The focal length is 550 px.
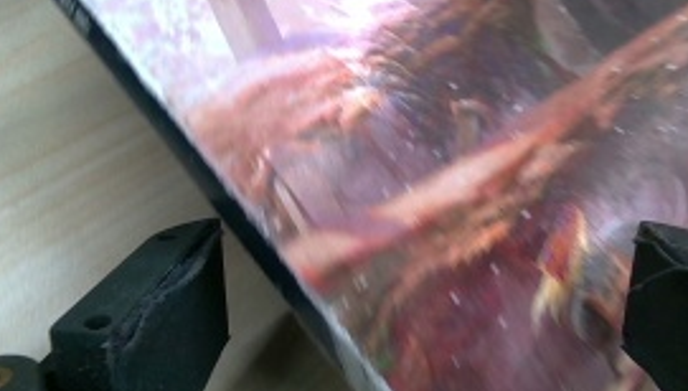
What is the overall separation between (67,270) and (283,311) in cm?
4.5

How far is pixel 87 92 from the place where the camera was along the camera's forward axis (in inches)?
5.58

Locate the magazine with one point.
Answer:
[503,176]

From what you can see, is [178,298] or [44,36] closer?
[178,298]

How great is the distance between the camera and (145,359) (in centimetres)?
6.5

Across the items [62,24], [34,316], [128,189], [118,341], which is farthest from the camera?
[62,24]

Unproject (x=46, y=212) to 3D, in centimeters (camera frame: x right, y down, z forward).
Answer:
(-6.4, 0.4, 12.2)

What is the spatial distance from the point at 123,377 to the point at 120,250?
66mm

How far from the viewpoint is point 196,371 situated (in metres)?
0.078

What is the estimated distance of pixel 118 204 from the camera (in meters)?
0.127

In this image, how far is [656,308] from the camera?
0.076 meters

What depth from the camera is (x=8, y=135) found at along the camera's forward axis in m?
0.130

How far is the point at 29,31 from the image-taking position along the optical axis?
14.7cm

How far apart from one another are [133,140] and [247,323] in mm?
54

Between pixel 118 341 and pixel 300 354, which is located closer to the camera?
pixel 118 341

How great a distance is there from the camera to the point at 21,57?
14.2 centimetres

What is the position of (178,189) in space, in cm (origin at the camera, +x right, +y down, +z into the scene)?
(-3.9, -0.1, 13.4)
